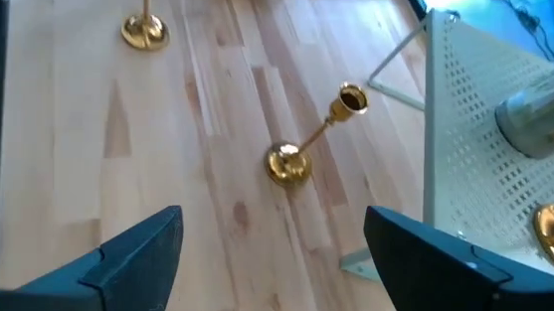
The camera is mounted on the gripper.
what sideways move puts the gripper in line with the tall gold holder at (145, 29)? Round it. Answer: left: 16 cm
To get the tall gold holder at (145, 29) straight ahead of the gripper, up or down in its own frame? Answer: up
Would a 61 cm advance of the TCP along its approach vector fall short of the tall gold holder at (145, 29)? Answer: nope
